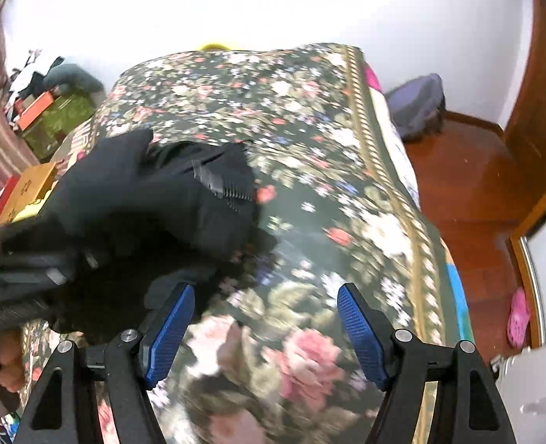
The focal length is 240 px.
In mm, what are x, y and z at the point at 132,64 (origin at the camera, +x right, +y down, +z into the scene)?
(-882, -1021, 1093)

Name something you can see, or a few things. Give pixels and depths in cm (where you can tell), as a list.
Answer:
- floral cover [310, 164]: 29.4 cm
- pink slipper [518, 316]
- purple bag [415, 106]: 98.3 cm
- garment [147, 203]: 15.1 cm

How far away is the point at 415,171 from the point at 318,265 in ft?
3.552

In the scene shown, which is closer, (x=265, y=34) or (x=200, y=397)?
(x=200, y=397)

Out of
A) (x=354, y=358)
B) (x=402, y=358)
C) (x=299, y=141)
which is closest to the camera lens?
(x=402, y=358)

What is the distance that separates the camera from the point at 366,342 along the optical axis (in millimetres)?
75

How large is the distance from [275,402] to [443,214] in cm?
105.0

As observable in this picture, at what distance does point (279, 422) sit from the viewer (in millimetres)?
113

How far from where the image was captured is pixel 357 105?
48.3cm

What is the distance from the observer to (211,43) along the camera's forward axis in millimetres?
1048

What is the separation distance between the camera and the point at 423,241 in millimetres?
221

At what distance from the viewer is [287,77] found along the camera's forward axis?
50.7 cm

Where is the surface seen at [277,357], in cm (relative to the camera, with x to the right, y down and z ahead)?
(0.4, 9.0, 14.2)

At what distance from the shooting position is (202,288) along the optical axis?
0.594 ft

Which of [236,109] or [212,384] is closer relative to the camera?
[212,384]

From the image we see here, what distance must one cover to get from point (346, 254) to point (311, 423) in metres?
0.136

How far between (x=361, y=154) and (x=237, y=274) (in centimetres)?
32.3

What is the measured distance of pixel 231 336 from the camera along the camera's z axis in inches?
5.98
